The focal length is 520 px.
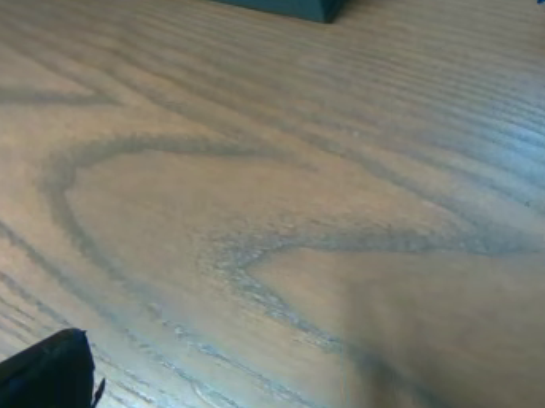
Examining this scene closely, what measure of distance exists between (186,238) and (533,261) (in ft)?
0.430

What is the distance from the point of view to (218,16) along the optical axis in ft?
0.857

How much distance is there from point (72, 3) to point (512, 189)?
9.84 inches

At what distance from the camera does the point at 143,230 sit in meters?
0.218

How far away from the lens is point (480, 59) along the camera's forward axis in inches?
8.36

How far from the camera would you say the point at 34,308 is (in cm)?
21.6

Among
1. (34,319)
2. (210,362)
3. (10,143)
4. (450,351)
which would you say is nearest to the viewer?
(450,351)

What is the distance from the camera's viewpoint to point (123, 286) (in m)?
0.210

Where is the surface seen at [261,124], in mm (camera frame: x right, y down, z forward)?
(-4, -35, 227)

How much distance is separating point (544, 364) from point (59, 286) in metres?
0.182

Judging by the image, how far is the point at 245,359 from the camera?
0.607 feet

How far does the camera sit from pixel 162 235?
0.215 metres

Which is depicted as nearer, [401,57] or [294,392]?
[294,392]

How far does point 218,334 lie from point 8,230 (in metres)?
0.109

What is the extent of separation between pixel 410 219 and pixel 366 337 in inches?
1.83

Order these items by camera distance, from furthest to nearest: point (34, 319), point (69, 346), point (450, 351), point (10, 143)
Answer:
point (10, 143), point (34, 319), point (450, 351), point (69, 346)

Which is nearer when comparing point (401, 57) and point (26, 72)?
point (401, 57)

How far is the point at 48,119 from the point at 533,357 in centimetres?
23.3

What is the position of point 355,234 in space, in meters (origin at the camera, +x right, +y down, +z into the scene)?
(0.032, 0.011, 0.194)

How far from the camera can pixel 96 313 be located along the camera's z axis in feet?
0.682

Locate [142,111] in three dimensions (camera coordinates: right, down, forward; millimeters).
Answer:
(-59, -43, 246)

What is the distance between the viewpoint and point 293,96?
9.00 inches

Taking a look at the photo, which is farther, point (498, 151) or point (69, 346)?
point (498, 151)
